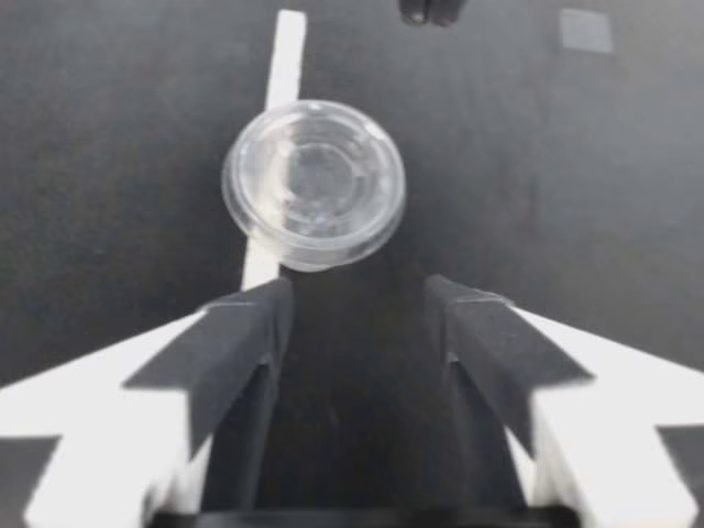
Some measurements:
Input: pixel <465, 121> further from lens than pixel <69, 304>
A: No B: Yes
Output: B
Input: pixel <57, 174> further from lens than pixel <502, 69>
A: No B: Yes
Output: A
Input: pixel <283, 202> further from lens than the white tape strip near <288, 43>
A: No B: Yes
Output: A
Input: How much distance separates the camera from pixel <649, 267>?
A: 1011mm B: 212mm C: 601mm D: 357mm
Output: B
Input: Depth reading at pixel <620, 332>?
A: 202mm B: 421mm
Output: A
